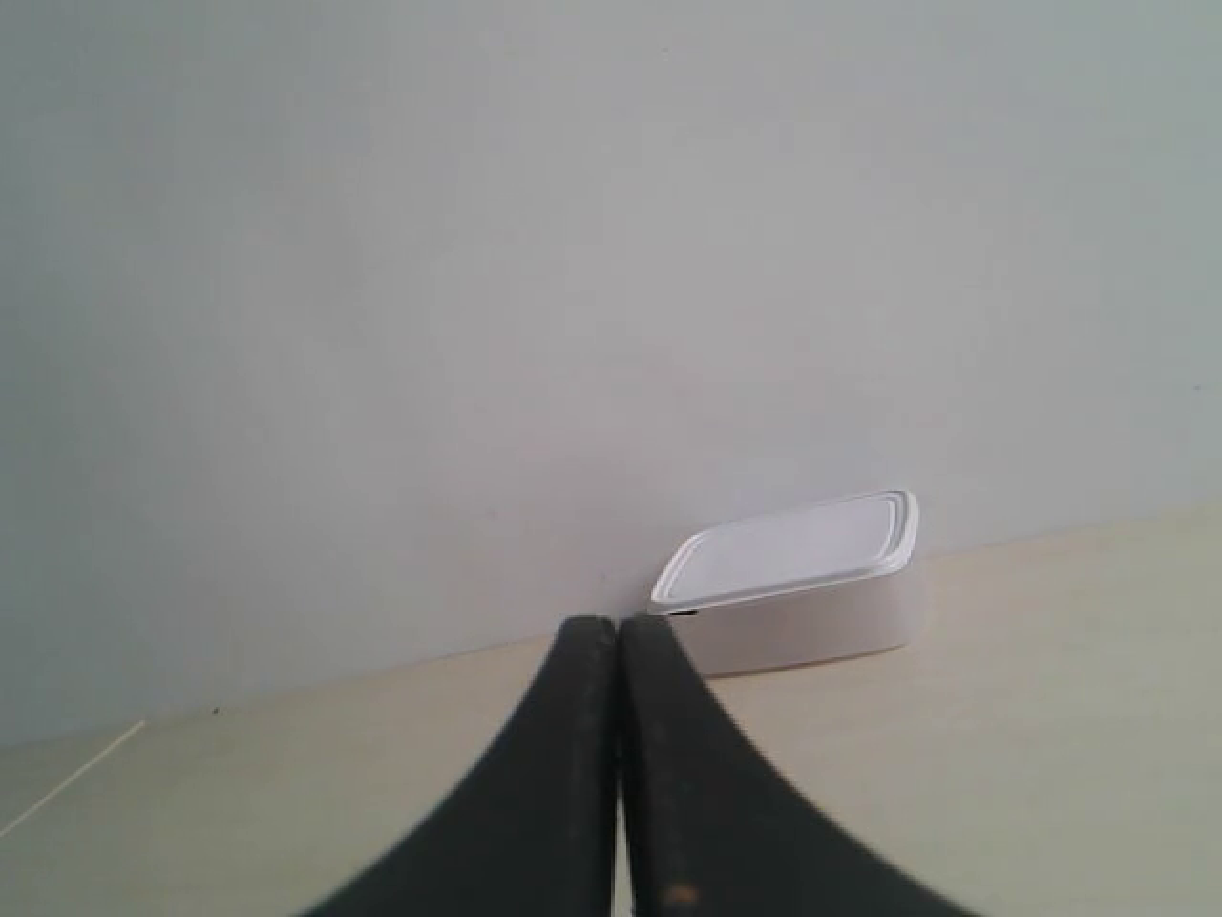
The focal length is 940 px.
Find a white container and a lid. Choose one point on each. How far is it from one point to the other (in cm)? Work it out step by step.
White container: at (812, 583), depth ≈ 63.6 cm
Lid: at (850, 539), depth ≈ 67.5 cm
Gap across the image ≈ 4.3 cm
Depth gap = 67.5 − 63.6 = 3.9 cm
Total distance = √(gap across the image² + depth gap²) = √(4.3² + 3.9²) = 5.8 cm
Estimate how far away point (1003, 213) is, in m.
0.646
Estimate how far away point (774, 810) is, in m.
0.074
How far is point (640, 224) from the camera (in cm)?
72.1
